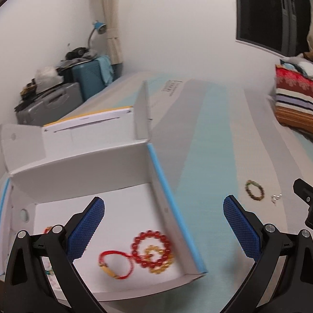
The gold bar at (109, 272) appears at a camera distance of 0.194 m.
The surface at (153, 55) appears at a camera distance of 1.036 m.
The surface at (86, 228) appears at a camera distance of 0.080 m.
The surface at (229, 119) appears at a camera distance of 0.629 m.
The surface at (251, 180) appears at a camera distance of 0.339 m.
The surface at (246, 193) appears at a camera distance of 0.307 m.
